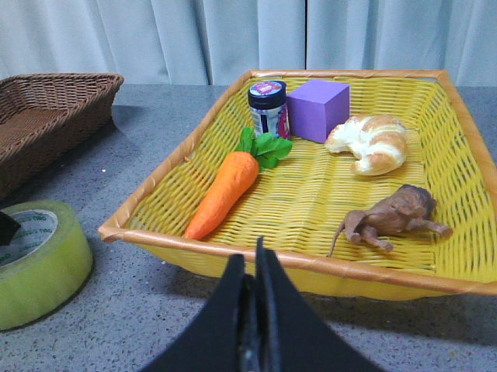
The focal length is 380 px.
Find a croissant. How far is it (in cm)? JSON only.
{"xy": [369, 139], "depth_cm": 43.8}
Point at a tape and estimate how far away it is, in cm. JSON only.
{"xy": [35, 260], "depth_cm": 30.5}
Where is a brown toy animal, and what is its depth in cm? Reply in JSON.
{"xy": [397, 212], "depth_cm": 33.3}
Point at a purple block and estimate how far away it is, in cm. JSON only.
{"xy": [318, 109], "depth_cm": 48.4}
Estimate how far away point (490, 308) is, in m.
0.292
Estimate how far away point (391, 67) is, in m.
0.678
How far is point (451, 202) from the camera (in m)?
0.348
